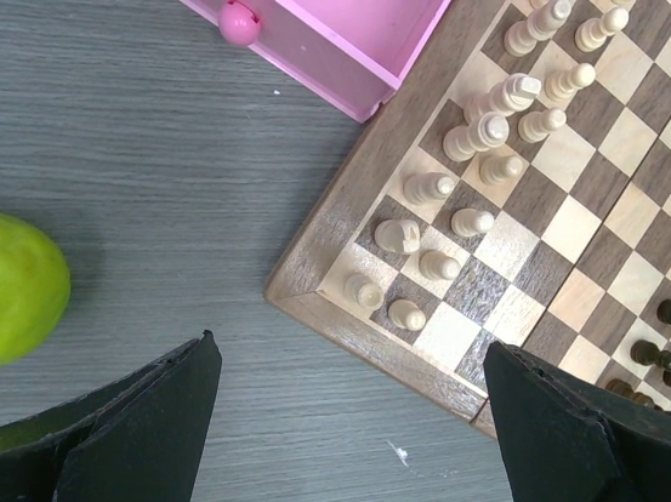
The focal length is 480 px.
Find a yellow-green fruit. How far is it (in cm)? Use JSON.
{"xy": [22, 275], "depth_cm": 19.6}
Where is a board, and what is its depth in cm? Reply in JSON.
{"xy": [597, 235], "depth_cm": 27.9}
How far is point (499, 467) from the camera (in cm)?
31.8
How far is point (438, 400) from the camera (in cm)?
27.4
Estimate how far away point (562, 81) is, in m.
0.247
